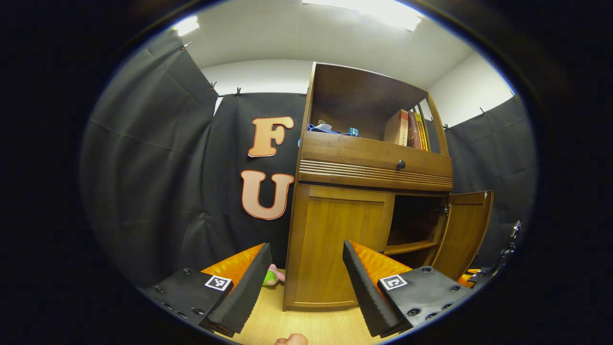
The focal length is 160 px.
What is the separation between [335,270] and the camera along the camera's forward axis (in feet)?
1.118

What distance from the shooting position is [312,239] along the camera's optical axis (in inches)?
13.91

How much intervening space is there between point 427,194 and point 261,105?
3.735 ft

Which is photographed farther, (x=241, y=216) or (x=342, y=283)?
(x=241, y=216)

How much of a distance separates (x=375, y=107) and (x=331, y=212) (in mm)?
705

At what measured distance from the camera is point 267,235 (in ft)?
2.890

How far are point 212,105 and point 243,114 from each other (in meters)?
0.323

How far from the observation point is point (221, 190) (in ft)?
2.906

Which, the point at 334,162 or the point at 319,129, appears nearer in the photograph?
the point at 334,162

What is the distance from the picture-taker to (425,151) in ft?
1.210

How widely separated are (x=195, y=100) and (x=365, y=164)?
112.6cm

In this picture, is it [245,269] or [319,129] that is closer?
[245,269]

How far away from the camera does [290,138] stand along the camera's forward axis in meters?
0.908

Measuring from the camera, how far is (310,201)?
1.189 ft

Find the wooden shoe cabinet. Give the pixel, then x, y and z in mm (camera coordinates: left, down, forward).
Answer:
(373, 163), at (-177, -36, 370)

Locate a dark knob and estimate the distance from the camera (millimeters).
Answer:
(401, 164), 354 millimeters

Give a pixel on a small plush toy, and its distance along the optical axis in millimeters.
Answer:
(272, 276), 597 millimeters

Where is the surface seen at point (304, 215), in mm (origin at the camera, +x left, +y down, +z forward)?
(2, 111, 358)

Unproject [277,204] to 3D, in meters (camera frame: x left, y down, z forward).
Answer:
(0.166, 0.196, 0.874)

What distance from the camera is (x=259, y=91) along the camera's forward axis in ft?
3.449
